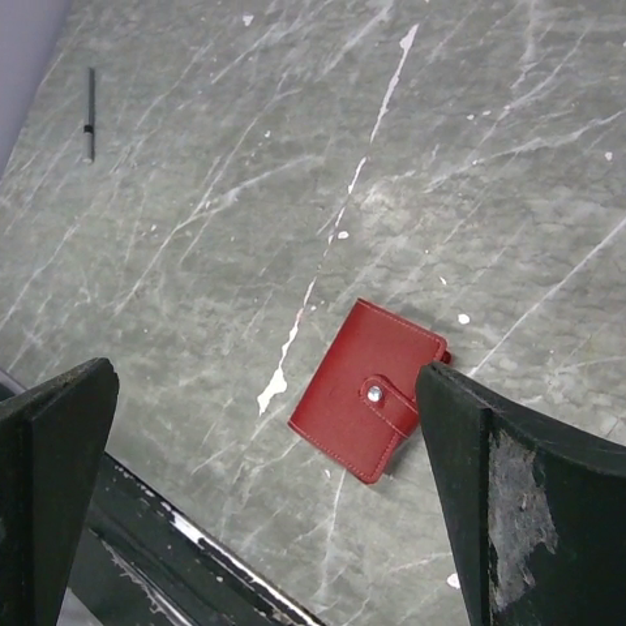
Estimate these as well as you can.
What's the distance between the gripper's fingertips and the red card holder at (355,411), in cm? 20.3 cm
